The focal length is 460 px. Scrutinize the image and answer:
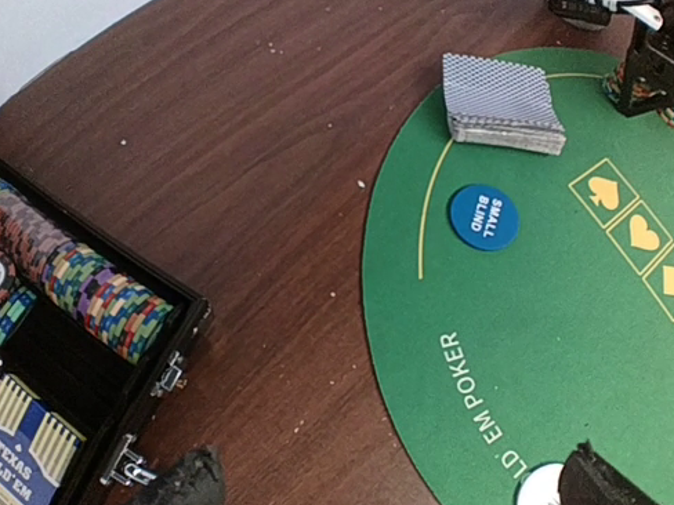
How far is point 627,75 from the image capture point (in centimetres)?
29.7

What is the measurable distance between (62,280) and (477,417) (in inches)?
9.67

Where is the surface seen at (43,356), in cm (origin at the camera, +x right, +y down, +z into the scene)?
(-18.1, 6.4, 24.4)

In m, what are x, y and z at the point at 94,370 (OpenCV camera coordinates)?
(-0.146, 0.070, 0.248)

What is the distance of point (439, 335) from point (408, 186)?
10.3 cm

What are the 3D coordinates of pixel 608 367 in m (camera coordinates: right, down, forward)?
(0.176, 0.078, 0.262)

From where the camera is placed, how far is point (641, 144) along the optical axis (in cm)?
33.9

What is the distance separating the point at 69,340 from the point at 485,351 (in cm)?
25.3

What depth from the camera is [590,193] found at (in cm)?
31.4

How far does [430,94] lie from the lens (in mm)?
343

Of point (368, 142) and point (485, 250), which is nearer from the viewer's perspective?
point (485, 250)

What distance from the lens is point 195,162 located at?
0.311 metres

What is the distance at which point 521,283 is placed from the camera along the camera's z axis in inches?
11.17

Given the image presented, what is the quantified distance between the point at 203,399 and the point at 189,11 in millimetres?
332

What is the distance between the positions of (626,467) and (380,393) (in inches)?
6.69

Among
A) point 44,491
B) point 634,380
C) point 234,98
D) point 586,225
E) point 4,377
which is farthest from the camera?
point 234,98

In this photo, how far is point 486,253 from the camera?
0.955 feet

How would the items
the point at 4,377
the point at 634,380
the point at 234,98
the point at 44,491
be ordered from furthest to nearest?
the point at 234,98
the point at 634,380
the point at 4,377
the point at 44,491

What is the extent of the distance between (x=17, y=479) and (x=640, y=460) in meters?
0.377

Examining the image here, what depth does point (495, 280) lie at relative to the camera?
0.930ft

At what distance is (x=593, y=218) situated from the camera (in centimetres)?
30.6

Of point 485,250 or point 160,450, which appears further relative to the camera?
point 485,250

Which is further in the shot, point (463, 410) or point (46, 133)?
point (46, 133)
